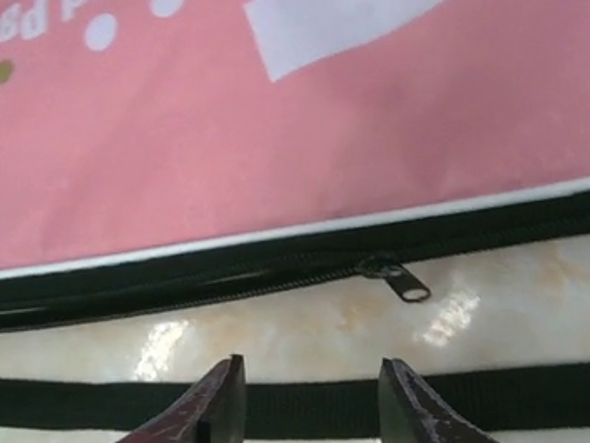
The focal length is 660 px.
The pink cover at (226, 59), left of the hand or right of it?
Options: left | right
left
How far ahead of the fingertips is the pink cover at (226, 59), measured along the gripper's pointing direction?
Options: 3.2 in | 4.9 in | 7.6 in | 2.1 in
3.2 in
